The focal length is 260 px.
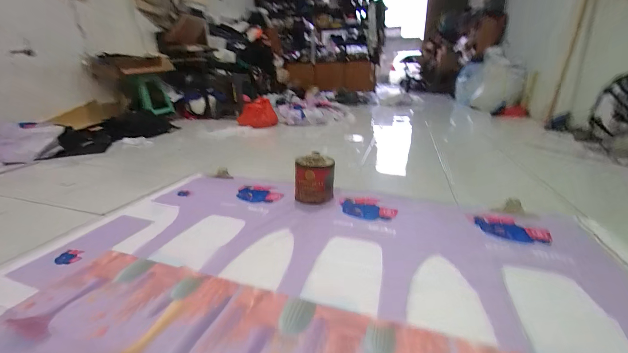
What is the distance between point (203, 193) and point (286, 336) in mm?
759

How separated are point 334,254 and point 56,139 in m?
2.08

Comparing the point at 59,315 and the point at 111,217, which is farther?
the point at 111,217

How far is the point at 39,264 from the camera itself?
2.256ft

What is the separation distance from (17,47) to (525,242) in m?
2.98

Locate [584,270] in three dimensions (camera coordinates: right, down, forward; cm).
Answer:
(69.9, 24.4, 68.2)

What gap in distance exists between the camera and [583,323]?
0.49 metres

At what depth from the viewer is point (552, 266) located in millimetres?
688

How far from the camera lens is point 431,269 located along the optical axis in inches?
25.42

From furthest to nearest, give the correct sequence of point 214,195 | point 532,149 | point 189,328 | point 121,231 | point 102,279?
point 532,149, point 214,195, point 121,231, point 102,279, point 189,328

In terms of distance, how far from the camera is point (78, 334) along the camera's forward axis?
50.2 cm

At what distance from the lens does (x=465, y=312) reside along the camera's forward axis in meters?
0.56

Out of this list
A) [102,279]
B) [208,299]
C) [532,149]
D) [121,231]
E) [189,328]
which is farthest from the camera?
[532,149]

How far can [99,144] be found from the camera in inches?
72.99

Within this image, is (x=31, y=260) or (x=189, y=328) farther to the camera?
(x=31, y=260)

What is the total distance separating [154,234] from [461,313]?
860mm

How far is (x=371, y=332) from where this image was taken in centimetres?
49.3

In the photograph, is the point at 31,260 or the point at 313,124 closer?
the point at 31,260

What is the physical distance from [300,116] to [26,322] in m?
2.21

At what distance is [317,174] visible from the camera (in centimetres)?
94.7

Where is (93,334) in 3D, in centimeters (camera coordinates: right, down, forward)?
(-42.0, 30.1, 50.3)

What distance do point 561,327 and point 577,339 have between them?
0.082 feet

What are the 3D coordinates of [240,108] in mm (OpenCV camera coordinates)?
(-753, -693, 2698)
